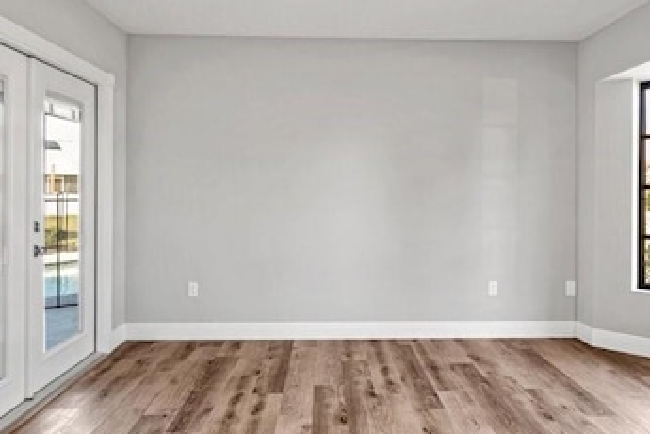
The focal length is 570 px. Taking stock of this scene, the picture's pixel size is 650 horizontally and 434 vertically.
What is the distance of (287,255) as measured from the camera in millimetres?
5016

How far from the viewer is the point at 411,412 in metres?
3.36

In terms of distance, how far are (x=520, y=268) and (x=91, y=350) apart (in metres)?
3.62

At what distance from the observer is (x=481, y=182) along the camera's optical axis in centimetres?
500

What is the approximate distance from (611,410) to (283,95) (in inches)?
134

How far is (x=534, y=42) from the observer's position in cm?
495

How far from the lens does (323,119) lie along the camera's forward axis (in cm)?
499

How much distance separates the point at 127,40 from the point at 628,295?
4.68 m

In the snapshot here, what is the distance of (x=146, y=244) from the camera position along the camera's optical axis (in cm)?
501

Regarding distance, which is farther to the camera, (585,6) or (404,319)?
(404,319)

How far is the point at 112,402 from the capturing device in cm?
359

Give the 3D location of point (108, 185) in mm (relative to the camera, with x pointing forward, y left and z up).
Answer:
(4664, 1726, 254)

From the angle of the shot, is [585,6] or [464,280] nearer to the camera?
[585,6]

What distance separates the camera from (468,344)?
191 inches

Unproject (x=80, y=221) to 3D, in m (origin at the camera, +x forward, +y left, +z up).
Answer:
(4.39, 1.83, -0.03)

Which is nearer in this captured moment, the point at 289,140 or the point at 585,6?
the point at 585,6

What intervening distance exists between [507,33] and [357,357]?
9.59ft

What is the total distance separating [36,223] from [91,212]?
892mm

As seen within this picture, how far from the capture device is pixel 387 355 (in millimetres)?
4517

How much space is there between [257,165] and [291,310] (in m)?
1.29

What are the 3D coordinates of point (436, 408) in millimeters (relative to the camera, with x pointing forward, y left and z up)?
(3419, -665, -1132)
